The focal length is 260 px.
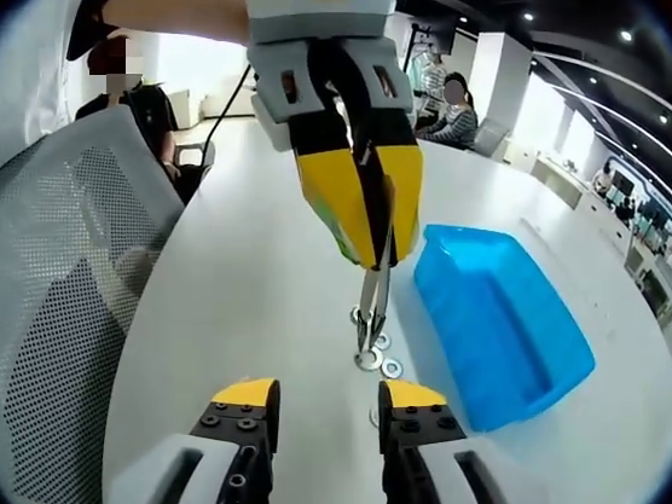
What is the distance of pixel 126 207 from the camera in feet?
0.63

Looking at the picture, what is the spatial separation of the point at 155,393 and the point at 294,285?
136mm

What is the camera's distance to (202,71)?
2.90 meters

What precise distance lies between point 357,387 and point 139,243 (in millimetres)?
245

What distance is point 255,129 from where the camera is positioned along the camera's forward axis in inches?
22.68

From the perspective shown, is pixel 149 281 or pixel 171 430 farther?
pixel 149 281

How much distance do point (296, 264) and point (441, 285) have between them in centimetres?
12.4

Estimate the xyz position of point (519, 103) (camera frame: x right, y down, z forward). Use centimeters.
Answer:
(302.4, -252.0, 286.7)

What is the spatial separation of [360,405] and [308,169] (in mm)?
134

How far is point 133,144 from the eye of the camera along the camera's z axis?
192mm

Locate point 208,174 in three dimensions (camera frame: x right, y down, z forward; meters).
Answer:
(-0.196, -0.123, 0.349)

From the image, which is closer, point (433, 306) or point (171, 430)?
point (171, 430)

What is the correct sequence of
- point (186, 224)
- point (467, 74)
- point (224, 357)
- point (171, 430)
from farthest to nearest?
point (467, 74)
point (186, 224)
point (224, 357)
point (171, 430)

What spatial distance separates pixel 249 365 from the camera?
145mm

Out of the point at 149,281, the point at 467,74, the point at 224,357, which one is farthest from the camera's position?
the point at 467,74

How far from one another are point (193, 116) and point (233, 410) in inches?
172.32

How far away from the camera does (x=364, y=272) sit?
22.9 centimetres

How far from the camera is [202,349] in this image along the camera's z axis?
0.479 feet

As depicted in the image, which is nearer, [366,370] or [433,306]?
[366,370]

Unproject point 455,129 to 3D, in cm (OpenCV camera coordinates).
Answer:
(98.6, -102.7, 178.7)

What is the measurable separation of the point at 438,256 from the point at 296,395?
143 millimetres

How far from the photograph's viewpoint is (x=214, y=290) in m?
0.19

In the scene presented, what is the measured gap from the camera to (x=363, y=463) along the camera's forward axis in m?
0.11
